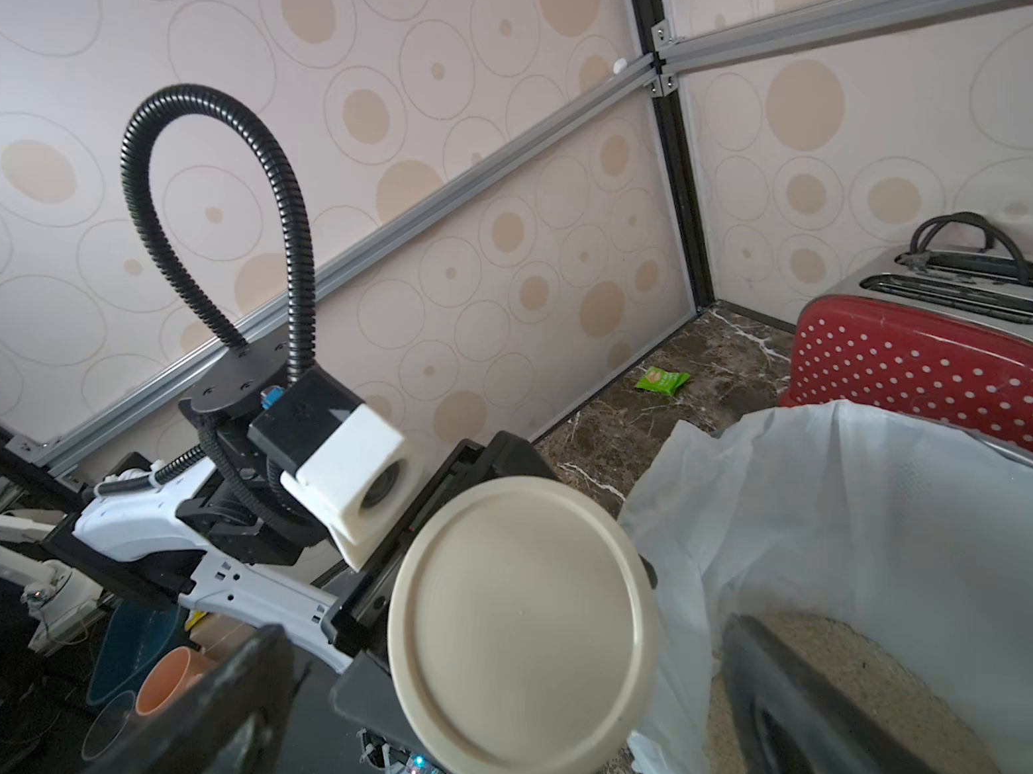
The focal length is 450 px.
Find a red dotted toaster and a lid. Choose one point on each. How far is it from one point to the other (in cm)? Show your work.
Red dotted toaster: at (988, 353), depth: about 39.4 cm
Lid: at (520, 632), depth: about 13.1 cm
Gap in the image plane: about 43.5 cm
Depth gap = 39.4 - 13.1 = 26.3 cm
Straight-line distance = sqrt(gap in the image plane^2 + depth gap^2) = sqrt(43.5^2 + 26.3^2) = 50.8 cm
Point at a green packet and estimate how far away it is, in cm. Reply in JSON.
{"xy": [662, 381], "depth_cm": 78.4}
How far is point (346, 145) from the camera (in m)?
0.58
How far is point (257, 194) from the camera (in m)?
0.56
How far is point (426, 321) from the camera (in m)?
0.72
